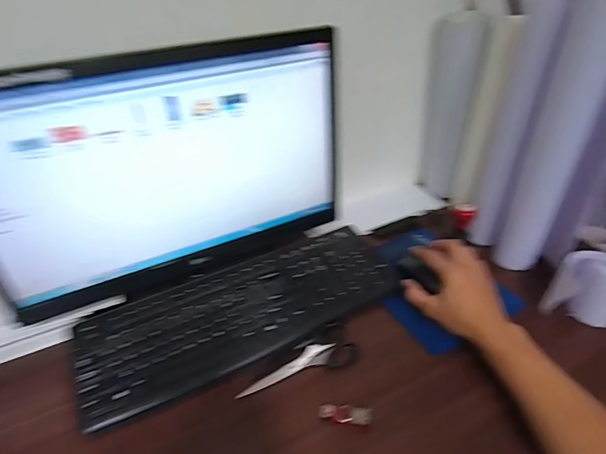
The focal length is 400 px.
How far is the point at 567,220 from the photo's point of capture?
23.78 inches

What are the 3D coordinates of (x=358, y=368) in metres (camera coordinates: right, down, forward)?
(0.066, 0.170, 0.482)

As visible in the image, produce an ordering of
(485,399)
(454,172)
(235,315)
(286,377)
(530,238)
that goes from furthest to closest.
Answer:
(454,172)
(530,238)
(235,315)
(286,377)
(485,399)

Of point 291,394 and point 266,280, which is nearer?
point 291,394

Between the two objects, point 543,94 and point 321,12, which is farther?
point 321,12

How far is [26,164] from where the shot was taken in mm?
401

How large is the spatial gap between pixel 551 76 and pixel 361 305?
15.14 inches

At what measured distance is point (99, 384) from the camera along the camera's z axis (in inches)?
18.19

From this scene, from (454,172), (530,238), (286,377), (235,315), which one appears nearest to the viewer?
(286,377)

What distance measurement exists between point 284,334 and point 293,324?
0.064 ft

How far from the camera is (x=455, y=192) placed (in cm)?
77.8

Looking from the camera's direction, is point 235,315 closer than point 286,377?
No

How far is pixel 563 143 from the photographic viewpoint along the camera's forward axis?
53.4 centimetres

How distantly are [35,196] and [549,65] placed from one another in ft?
2.03

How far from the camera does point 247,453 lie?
0.42 metres

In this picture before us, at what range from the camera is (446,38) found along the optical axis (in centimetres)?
66.6

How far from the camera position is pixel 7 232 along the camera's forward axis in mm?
421

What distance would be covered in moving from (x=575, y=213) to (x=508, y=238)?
9.6 centimetres

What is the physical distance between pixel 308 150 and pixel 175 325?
0.30m

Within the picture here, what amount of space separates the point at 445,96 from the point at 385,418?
0.54 m

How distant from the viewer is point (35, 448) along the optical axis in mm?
556

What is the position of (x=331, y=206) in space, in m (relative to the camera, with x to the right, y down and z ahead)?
(0.043, -0.031, 0.612)

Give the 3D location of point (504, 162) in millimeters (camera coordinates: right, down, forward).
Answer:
(304, -97, 605)
